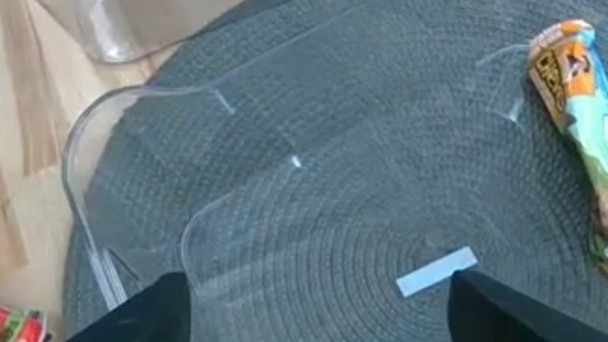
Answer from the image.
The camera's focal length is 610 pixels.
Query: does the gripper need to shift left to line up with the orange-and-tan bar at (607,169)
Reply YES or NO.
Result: NO
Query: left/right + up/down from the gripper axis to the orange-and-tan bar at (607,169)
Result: Shift 13.6 cm to the right and 2.4 cm down.
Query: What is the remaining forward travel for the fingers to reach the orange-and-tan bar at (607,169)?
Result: Something like 16.2 cm.
